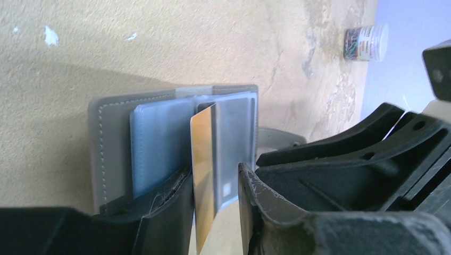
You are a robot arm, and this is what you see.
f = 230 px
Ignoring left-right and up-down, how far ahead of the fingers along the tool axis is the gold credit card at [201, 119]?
0.010m.
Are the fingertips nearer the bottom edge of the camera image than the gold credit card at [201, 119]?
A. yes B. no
A.
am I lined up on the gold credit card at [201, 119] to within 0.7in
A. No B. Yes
A.
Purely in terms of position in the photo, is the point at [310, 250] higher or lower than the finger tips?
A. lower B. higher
A.
